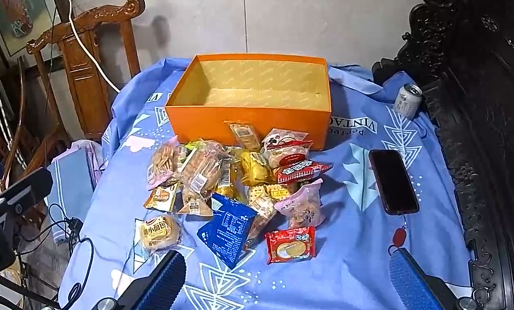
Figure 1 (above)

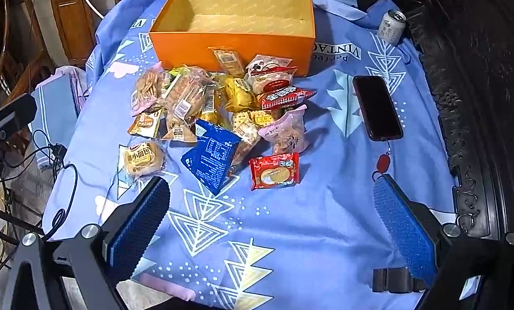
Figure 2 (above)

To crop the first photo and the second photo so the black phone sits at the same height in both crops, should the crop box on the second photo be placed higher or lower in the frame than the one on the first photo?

Higher

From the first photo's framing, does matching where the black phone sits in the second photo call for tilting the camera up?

No

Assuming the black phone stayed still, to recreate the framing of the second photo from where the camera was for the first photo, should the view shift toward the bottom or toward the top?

Toward the bottom

